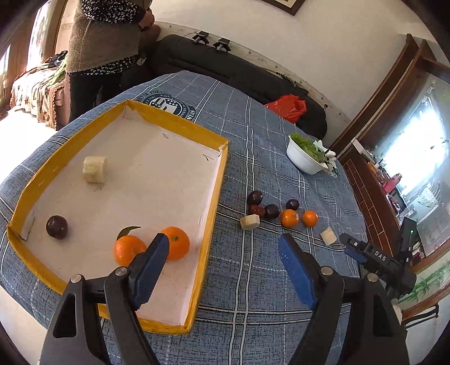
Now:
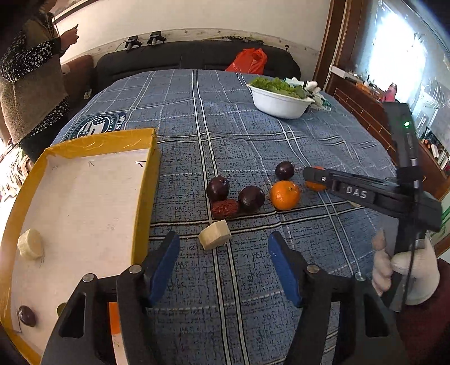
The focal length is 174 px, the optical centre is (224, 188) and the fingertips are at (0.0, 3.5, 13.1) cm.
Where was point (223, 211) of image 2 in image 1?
[256, 211]
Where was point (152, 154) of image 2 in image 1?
[223, 158]
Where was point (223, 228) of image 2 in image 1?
[257, 220]
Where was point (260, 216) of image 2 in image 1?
[272, 224]
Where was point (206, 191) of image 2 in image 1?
[246, 196]
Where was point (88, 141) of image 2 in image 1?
[172, 118]
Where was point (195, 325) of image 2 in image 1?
[224, 270]
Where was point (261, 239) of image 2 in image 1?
[269, 236]
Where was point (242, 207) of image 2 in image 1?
[265, 214]
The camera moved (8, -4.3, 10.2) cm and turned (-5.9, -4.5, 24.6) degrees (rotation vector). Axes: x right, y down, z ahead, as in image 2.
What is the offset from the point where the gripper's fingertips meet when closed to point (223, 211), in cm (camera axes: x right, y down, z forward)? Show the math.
Match in image 1: (256, 211)
Lens distortion: small
Corrected for the turn = (256, 211) rotated by (5.9, 4.5, -24.6) degrees = (273, 175)
Shift in x = 273 − 223 = 50 px
Pixels from centre = 273 − 224 = 49 px
Depth = (focal length × move right − pixels from centre × move ahead) ÷ shift = (174 × 8 − 49 × 10.2) ÷ 50 = (1392 − 499.8) ÷ 50 = 892.2 ÷ 50 = 17.8 cm
Right of the camera = (x − centre x) × depth ÷ focal length = (223 − 224) × 17.8 ÷ 174 = -0.1 cm
Down from the camera = (y − centre y) × depth ÷ focal length = (211 − 188) × 17.8 ÷ 174 = 2.4 cm
Offset = (right, down, depth) − fingertips = (-0.1, 2.4, 17.8) − (0.0, 3.5, 13.1) = (-0.1, -1.1, 4.7) cm
Between the fingers? no
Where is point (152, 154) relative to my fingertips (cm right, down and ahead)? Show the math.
Match in image 1: (223, 158)
Lens distortion: too large to triangulate
Depth by eye ≈ 18.6 cm
Right of the camera ≈ -8.4 cm
Down from the camera ≈ -4.0 cm
Offset = (right, down, depth) − fingertips = (-8.4, -4.0, 18.6) − (0.0, 3.5, 13.1) = (-8.4, -7.5, 5.5) cm
Between the fingers? no
